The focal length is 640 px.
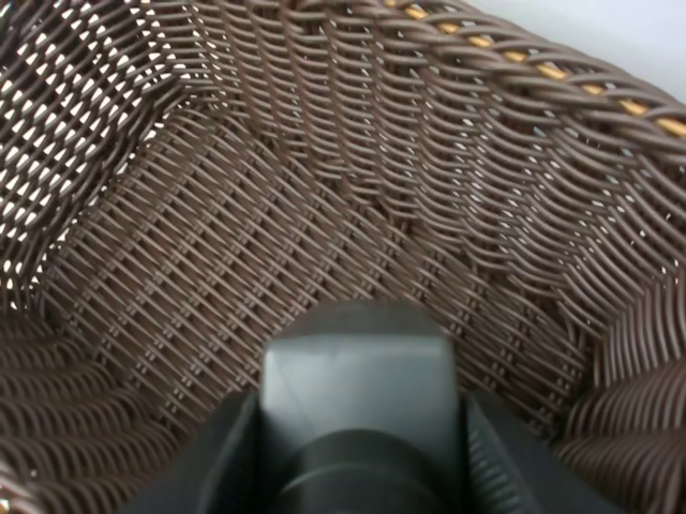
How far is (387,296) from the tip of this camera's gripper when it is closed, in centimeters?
14.5

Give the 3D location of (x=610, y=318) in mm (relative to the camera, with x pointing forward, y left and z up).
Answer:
(224, -92, -19)

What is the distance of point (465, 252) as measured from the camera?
0.259 metres

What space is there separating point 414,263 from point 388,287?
1.5cm

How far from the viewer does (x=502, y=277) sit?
25.6 cm

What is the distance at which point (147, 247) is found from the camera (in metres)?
0.291

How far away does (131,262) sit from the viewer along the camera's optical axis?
0.290 meters

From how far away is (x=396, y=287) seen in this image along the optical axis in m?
0.265

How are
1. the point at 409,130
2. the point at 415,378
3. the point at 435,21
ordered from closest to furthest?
1. the point at 415,378
2. the point at 435,21
3. the point at 409,130

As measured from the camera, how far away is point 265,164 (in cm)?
29.5

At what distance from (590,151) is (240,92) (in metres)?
0.162

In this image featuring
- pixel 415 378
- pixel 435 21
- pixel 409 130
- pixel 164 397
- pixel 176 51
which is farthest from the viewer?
pixel 176 51

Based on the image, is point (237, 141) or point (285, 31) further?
point (237, 141)

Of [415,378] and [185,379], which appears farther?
[185,379]

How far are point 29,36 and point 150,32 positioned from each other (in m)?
0.050

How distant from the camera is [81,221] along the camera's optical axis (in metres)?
0.299

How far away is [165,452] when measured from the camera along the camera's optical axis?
9.50 inches

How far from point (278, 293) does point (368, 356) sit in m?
0.171

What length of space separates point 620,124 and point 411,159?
3.28 inches

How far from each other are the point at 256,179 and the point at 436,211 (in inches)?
3.51

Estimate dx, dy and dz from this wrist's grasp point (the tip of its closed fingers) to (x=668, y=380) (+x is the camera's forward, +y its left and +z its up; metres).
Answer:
(0.054, -0.082, -0.001)

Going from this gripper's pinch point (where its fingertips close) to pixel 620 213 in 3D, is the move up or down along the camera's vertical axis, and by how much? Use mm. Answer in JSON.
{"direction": "up", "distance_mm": 45}

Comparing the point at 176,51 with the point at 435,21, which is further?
the point at 176,51

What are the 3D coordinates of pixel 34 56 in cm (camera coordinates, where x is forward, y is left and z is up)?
(26.3, 12.4, 8.3)

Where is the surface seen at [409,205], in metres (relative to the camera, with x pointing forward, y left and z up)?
(0.259, -0.027, 0.023)

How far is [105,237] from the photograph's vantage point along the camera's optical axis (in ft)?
0.971

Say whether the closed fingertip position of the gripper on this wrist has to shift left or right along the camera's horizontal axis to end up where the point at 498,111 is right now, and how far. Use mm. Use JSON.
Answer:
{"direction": "right", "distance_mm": 42}
